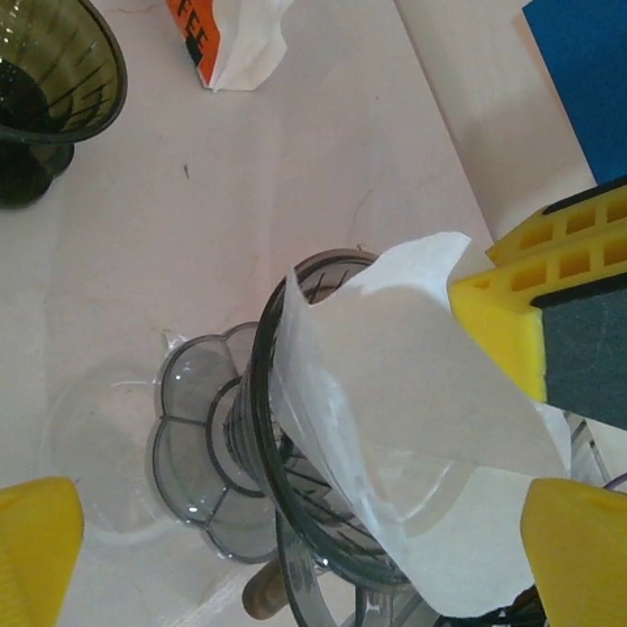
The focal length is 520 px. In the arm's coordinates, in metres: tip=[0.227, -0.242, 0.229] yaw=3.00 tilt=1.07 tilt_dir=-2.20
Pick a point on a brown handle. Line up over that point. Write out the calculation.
Brown handle: pixel (263, 594)
Where the gripper would land: (10, 535)
Error right in the picture ≈ 0.108 m
Error up in the picture ≈ -0.027 m
Picture right, in the arm's axes = (cos(yaw), sin(yaw)) = (cos(3.00), sin(3.00)) = (-0.990, 0.141)
Picture up, in the arm's axes = (-sin(yaw), cos(yaw)) = (-0.141, -0.990)
Move = error right · picture right + error up · picture up = 0.108 · (-0.990, 0.141) + (-0.027) · (-0.141, -0.990) = (-0.103, 0.042) m
Target = tip + move = (0.227, -0.242) + (-0.103, 0.042) = (0.124, -0.200) m
Length of the move = √((-0.103)² + 0.042²) = 0.111 m
Already lined up (within 0.02 m)? 0.111 ≥ 0.02, so no
